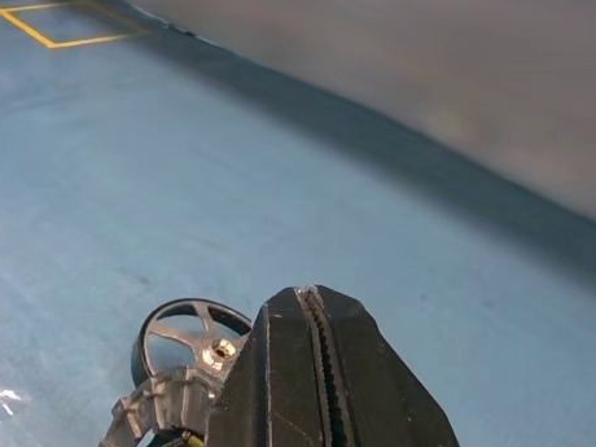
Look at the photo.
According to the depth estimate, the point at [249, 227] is 41.5 cm from the camera.
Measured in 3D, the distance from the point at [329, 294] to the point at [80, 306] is 26.2 cm.
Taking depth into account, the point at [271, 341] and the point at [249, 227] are 34.1 cm apart.
